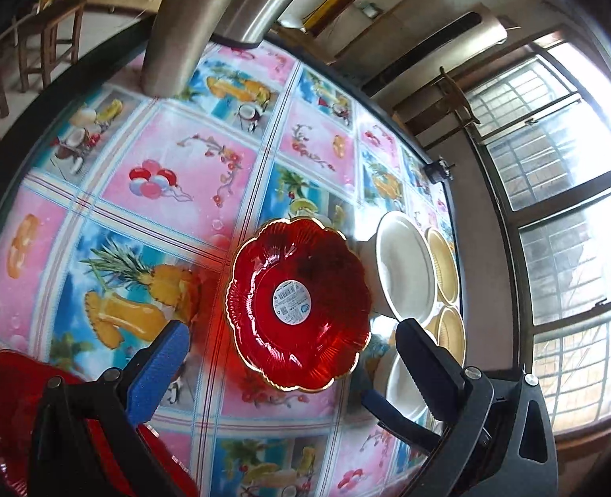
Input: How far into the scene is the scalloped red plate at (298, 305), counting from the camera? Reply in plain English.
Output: I'd say 23.5 cm.
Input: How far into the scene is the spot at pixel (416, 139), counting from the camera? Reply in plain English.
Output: I'd say 149.3 cm.
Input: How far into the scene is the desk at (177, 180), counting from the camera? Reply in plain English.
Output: I'd say 19.3 cm.
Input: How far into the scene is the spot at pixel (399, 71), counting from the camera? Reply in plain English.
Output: I'd say 143.2 cm.
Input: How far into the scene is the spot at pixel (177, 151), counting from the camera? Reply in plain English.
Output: I'd say 19.9 cm.
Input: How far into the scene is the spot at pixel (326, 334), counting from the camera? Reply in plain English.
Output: I'd say 24.3 cm.
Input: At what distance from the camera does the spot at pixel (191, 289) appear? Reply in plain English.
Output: 17.8 cm, roughly.
